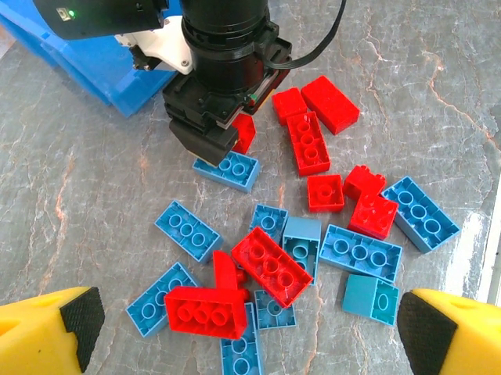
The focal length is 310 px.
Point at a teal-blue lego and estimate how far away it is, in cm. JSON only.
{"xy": [371, 298], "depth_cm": 24.0}
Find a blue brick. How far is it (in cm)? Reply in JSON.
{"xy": [419, 218], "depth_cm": 26.7}
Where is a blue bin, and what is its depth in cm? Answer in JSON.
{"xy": [135, 91], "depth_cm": 35.6}
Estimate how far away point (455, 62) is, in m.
0.347
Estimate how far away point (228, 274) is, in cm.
26.5
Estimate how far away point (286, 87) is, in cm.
37.3
